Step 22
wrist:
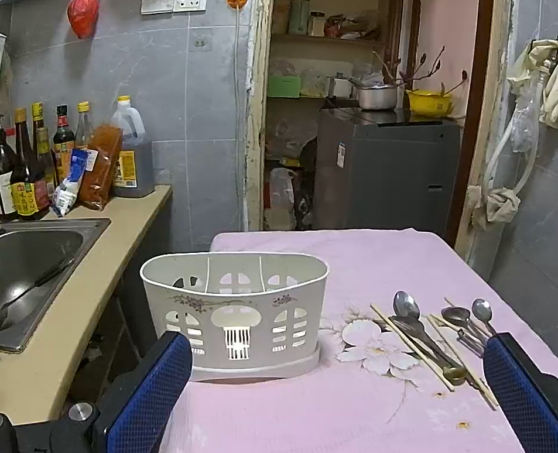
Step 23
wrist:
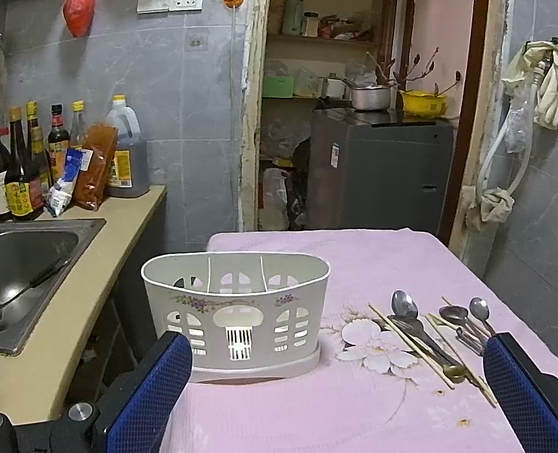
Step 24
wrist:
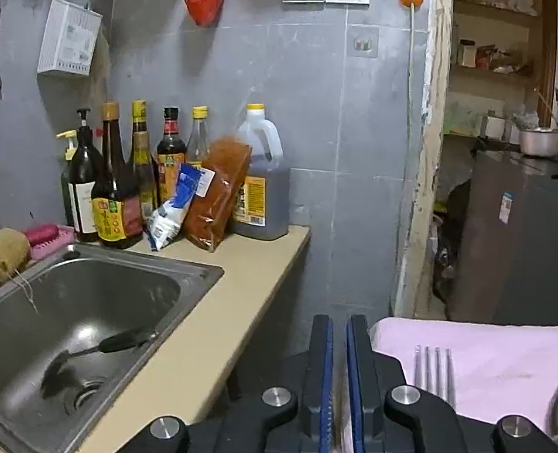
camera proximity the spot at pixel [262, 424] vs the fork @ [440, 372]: the spot at pixel [262, 424]
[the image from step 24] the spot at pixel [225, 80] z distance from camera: 0.707 metres
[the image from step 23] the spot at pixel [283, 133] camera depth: 2.165 metres
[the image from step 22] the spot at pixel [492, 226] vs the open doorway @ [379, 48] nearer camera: the spot at pixel [492, 226]
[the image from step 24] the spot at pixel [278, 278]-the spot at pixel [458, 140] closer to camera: the spot at pixel [278, 278]
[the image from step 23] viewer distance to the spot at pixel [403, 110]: 1.509 metres
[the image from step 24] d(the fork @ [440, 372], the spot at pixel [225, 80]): 0.659 metres
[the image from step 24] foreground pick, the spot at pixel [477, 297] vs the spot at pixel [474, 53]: the spot at pixel [477, 297]
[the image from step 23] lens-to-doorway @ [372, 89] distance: 1.538 metres
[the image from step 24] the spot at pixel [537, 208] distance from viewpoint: 0.908 metres
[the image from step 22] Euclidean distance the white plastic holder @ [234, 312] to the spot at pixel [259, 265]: 0.074 metres
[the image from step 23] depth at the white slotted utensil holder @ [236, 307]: 0.328 metres
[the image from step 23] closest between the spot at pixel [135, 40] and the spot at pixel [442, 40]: the spot at pixel [135, 40]
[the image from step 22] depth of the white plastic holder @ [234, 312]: 0.332 metres
